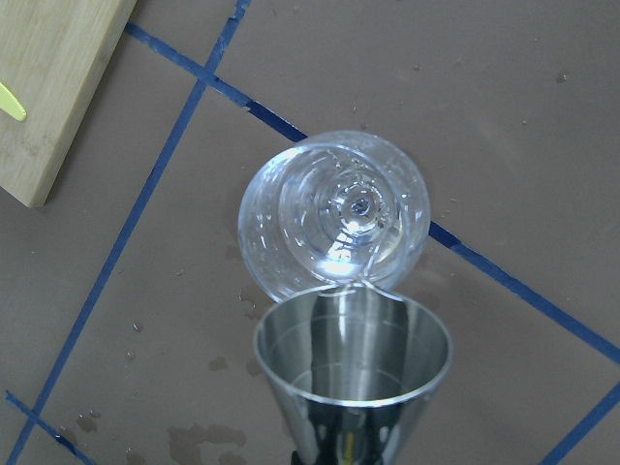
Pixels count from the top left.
[request] camera to pixel 198,168 distance pls
Use m. Return JSON.
[reply] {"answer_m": 0.382}
[request] Camera-to-pixel 575,172 range? Use m. Return JSON.
[reply] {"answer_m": 0.311}
[request] quick check: pixel 325,425 or pixel 261,379 closer to cam? Return JSON.
[reply] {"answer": "pixel 325,425"}
